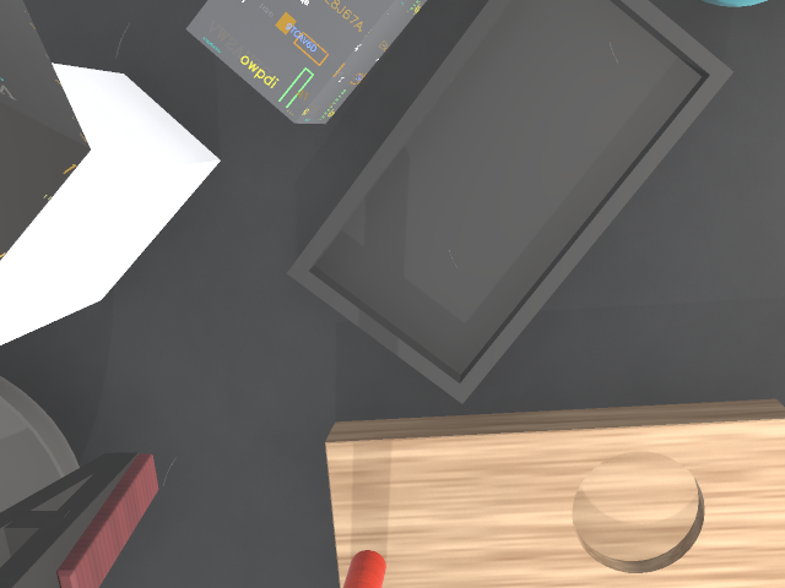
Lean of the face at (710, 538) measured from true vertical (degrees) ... 90
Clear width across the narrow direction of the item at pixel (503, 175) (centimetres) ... 7.6
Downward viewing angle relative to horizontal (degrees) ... 77
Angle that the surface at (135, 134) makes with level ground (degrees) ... 90
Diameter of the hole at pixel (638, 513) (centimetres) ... 5.5
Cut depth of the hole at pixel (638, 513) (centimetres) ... 1.0
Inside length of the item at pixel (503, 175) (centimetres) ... 15.5
